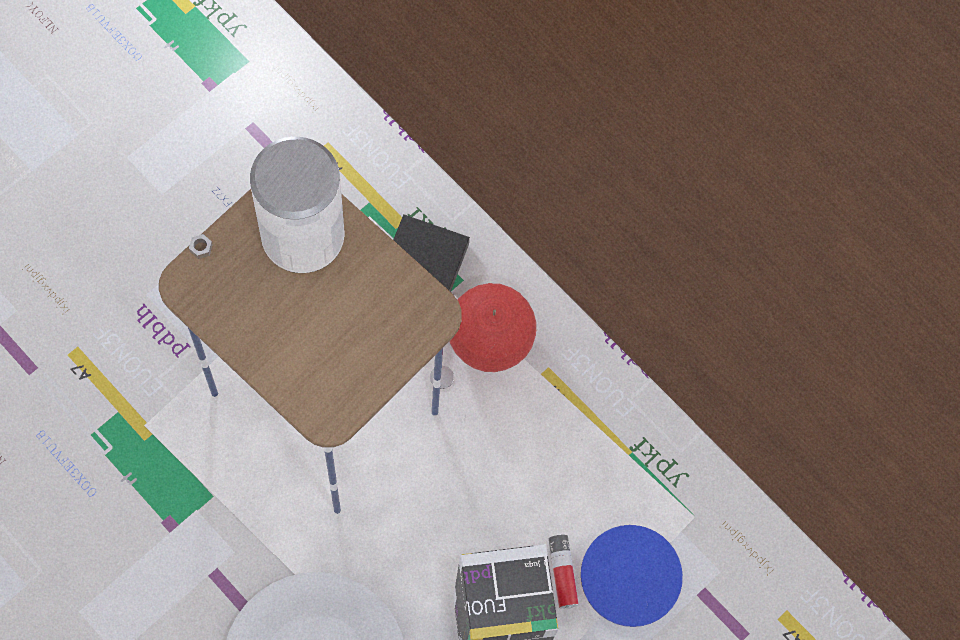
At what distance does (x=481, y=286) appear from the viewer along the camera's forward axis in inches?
65.31

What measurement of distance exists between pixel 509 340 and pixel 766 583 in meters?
0.33

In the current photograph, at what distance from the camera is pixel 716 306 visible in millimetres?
2529

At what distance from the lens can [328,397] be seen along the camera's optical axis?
4.519 ft

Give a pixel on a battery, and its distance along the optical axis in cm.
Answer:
[563,571], 162.1 cm

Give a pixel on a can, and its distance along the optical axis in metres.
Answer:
(298, 204), 1.297 metres

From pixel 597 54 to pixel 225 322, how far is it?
1370 millimetres

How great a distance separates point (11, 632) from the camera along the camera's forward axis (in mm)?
1600

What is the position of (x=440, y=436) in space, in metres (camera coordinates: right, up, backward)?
(-0.037, -0.110, -1.675)

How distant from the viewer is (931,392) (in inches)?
98.49

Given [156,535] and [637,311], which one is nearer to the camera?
[156,535]

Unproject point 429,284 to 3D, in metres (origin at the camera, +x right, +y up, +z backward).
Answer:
(-0.040, 0.028, -1.411)

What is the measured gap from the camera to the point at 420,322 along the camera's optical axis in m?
1.40

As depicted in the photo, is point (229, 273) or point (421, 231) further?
point (421, 231)

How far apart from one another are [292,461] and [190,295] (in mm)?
307

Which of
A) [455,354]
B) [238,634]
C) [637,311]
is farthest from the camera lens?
[637,311]

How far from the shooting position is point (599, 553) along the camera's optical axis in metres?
1.64

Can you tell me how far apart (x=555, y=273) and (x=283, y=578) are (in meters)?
1.01

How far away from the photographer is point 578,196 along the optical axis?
2575 millimetres
